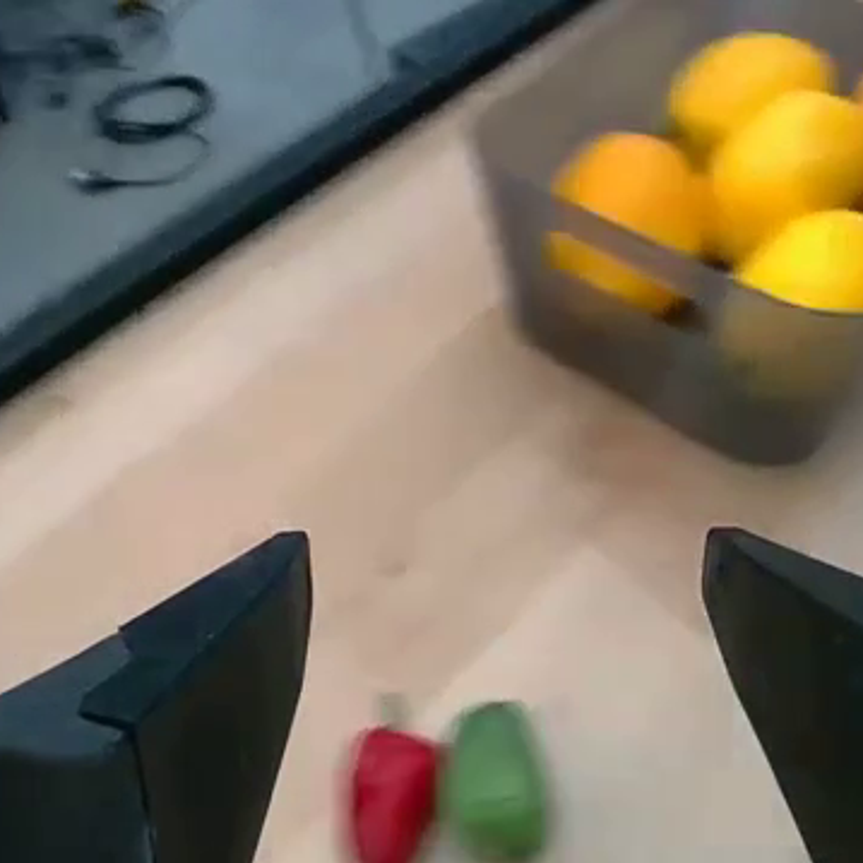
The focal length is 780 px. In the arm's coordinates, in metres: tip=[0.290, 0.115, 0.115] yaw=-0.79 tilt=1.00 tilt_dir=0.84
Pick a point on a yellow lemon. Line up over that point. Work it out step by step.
Yellow lemon: pixel (748, 68)
Going straight down, the gripper lands at: (508, 765)
Error right in the image ≈ 0.104 m
Error up in the image ≈ 0.240 m
Image right, in the arm's axes = (cos(yaw), sin(yaw)) = (cos(-0.79), sin(-0.79)) = (0.704, -0.710)
Image up, in the arm's axes = (-sin(yaw), cos(yaw)) = (0.710, 0.704)
Move = error right × image right + error up × image up = 0.104 × (0.704, -0.710) + 0.240 × (0.710, 0.704) = (0.244, 0.095) m
New position = tip + move = (0.290, 0.115) + (0.244, 0.095) = (0.534, 0.210) m
Length of the move = √(0.244² + 0.095²) = 0.262 m
Lined up already (within 0.02 m)? 0.262 ≥ 0.02, so no
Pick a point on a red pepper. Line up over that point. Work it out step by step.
Red pepper: pixel (390, 770)
Going straight down, the gripper lands at: (508, 765)
Error right in the image ≈ -0.029 m
Error up in the image ≈ 0.001 m
Image right, in the arm's axes = (cos(yaw), sin(yaw)) = (cos(-0.79), sin(-0.79)) = (0.704, -0.710)
Image up, in the arm's axes = (-sin(yaw), cos(yaw)) = (0.710, 0.704)
Move = error right × image right + error up × image up = -0.029 × (0.704, -0.710) + 0.001 × (0.710, 0.704) = (-0.020, 0.021) m
New position = tip + move = (0.290, 0.115) + (-0.020, 0.021) = (0.270, 0.136) m
Length of the move = √((-0.020)² + 0.021²) = 0.029 m
Lined up already (within 0.02 m)? 0.029 ≥ 0.02, so no
